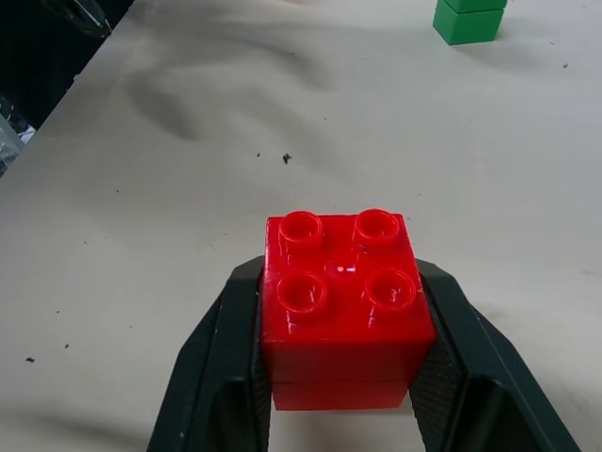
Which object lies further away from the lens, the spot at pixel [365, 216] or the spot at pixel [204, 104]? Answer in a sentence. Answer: In terms of distance to the camera, between the spot at pixel [365, 216] and the spot at pixel [204, 104] the larger belongs to the spot at pixel [204, 104].
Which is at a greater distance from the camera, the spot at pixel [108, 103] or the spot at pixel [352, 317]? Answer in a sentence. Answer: Comparing the spot at pixel [352, 317] and the spot at pixel [108, 103], the more distant object is the spot at pixel [108, 103].
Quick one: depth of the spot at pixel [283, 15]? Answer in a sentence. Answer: From the lens, the spot at pixel [283, 15] is about 0.274 meters away.
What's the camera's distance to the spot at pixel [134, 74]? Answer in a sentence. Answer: In this image, the depth of the spot at pixel [134, 74] is roughly 0.230 meters.
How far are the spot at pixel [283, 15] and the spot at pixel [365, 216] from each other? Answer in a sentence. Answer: A straight line from the spot at pixel [283, 15] to the spot at pixel [365, 216] would be 0.249 meters long.
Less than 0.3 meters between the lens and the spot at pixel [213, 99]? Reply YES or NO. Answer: YES.
